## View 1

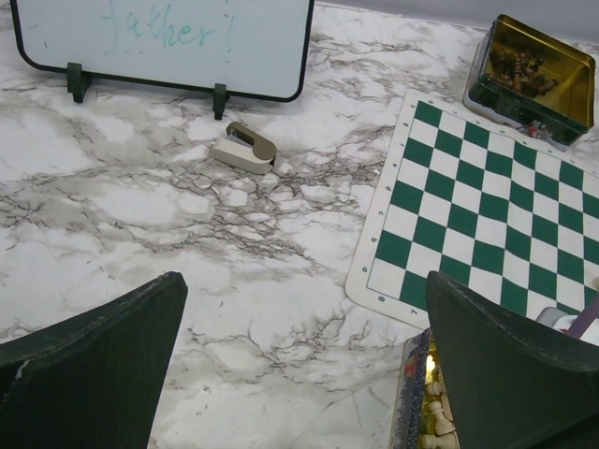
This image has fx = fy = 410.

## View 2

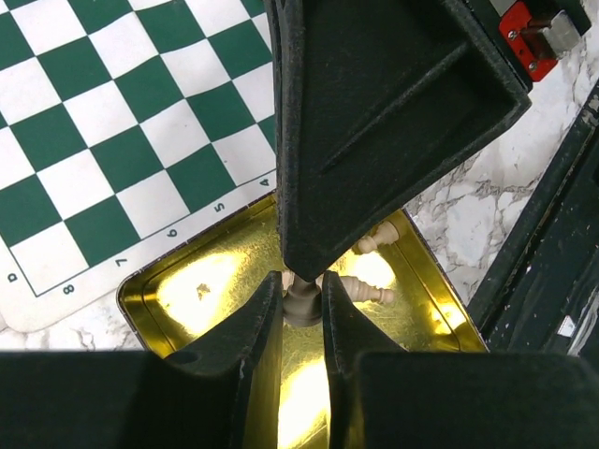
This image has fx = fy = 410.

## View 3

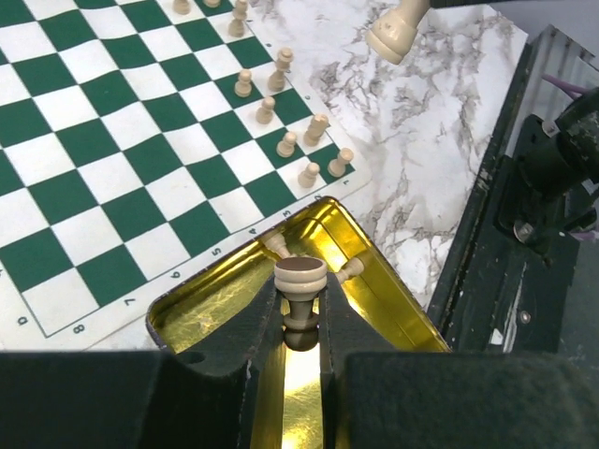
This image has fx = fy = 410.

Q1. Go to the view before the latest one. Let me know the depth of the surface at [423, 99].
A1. 10.8 centimeters

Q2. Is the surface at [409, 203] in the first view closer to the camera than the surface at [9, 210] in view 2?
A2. No

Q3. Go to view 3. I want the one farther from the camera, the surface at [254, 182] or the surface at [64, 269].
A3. The surface at [254, 182]

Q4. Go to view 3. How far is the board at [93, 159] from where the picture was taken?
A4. 34.1 centimeters

